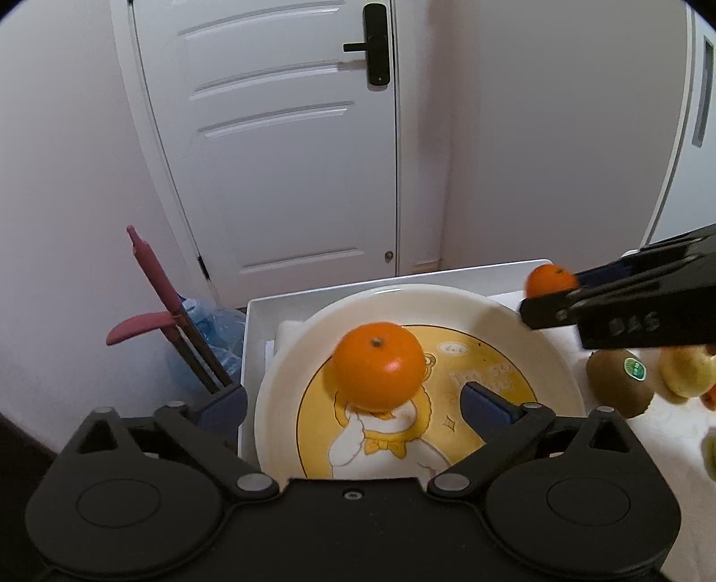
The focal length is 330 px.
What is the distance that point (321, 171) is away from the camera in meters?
1.045

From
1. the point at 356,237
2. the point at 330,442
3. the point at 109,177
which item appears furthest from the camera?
the point at 356,237

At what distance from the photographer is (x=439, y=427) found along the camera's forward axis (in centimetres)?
20.0

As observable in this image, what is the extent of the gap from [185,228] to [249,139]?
1.319 ft

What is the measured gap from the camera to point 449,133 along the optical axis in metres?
1.002

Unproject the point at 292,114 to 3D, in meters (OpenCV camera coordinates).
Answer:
(-0.189, -0.602, 0.892)

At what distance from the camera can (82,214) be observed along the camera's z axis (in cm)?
55.3

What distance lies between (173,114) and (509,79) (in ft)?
3.143

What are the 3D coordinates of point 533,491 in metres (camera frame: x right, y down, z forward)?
(0.036, 0.036, 0.053)

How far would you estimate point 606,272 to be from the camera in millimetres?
158

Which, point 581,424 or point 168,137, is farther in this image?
point 168,137

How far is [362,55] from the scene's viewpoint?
786 mm

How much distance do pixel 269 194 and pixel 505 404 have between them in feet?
3.639

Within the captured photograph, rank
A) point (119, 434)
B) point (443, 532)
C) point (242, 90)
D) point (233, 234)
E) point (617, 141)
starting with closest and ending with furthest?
point (443, 532), point (119, 434), point (617, 141), point (242, 90), point (233, 234)

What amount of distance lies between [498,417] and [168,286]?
0.355 m

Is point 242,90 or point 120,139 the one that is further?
point 242,90

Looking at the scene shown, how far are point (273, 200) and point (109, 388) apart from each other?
0.793 m

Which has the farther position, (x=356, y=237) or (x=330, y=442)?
(x=356, y=237)

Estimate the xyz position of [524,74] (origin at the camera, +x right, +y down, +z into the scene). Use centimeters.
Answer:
(38.1, -52.6, 53.6)

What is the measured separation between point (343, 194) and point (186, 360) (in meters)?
0.864

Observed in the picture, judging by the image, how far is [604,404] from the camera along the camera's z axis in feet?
0.623

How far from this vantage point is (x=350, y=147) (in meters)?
0.996

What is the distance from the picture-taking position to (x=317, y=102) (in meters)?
0.875
